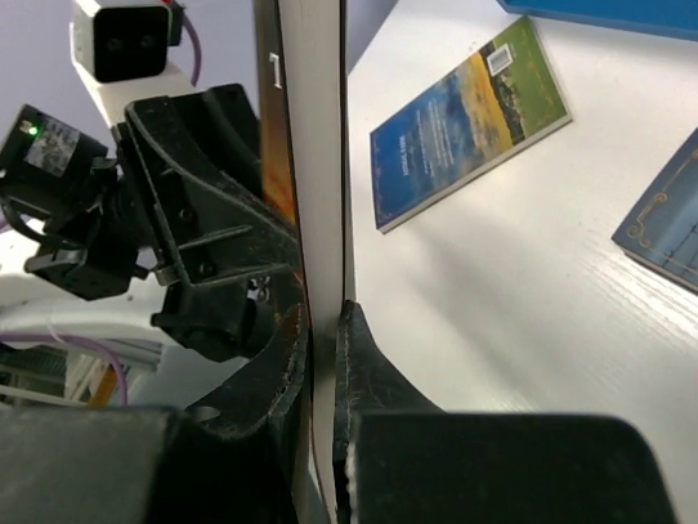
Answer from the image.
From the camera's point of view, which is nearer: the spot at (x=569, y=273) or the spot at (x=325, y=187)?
The spot at (x=325, y=187)
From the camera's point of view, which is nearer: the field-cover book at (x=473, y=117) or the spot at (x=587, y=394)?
The spot at (x=587, y=394)
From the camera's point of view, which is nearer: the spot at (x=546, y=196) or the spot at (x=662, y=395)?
The spot at (x=662, y=395)
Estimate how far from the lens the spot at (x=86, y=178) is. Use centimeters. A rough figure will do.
Approx. 31 centimetres
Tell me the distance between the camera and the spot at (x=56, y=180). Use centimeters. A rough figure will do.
Approx. 30 centimetres
